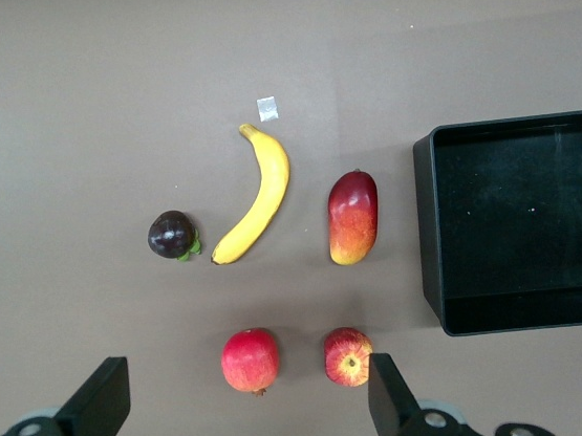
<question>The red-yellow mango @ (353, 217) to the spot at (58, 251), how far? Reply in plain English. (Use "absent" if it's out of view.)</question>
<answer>Estimated: 16.4 in.</answer>
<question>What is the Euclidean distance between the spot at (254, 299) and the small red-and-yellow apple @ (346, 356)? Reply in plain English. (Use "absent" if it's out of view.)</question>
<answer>I'd say 5.7 in.</answer>
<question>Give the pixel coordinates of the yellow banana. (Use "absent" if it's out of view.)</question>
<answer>(258, 206)</answer>
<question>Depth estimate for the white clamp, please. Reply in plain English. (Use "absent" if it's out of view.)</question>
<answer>absent</answer>
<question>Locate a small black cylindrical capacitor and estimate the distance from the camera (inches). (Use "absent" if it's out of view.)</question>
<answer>absent</answer>
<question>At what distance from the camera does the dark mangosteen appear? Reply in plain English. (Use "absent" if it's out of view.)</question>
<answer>20.0 in.</answer>
